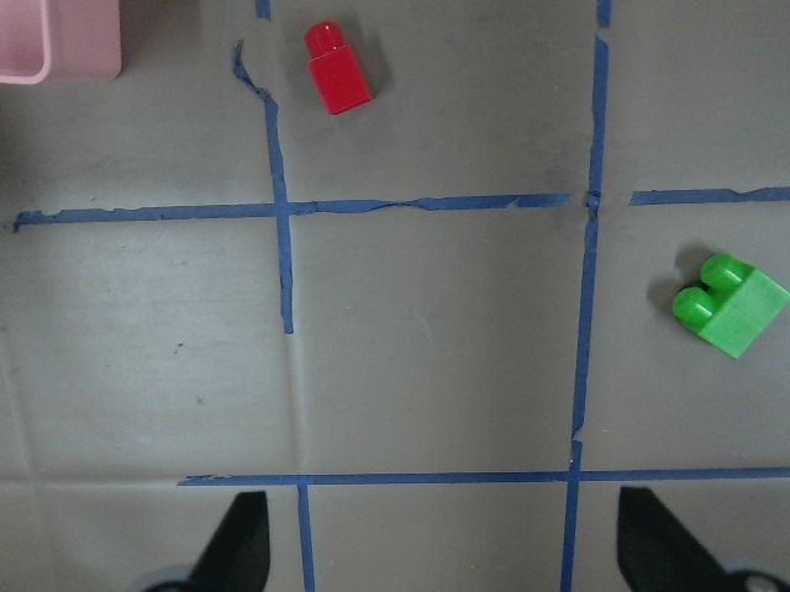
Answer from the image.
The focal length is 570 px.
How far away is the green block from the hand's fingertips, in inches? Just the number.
13.9
